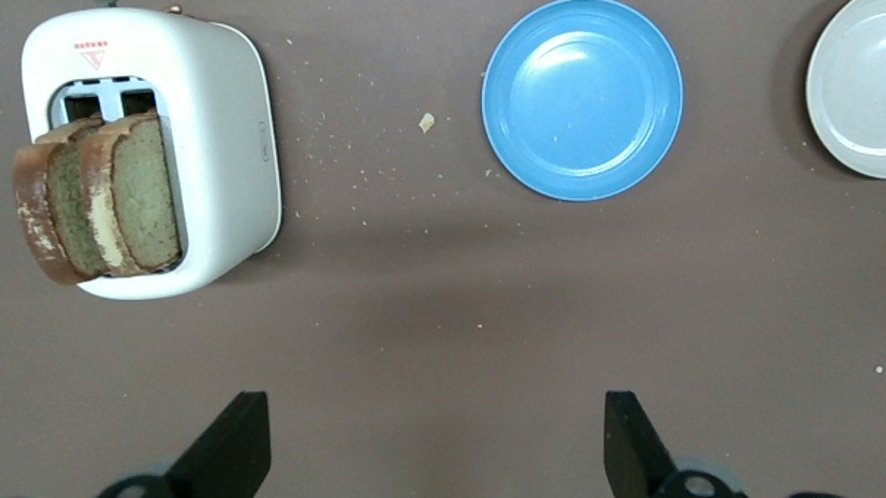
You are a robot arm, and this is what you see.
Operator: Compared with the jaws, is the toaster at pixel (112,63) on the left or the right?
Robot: Left, that's it.
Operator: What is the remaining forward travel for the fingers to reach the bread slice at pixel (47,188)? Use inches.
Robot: Roughly 7.8 inches.
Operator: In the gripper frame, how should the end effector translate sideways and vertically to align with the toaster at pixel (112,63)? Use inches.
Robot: Go 10.0 inches left and 5.1 inches up.
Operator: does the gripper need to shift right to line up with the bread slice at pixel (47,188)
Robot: nope
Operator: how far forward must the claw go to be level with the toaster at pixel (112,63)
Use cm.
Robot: Roughly 25.8 centimeters.
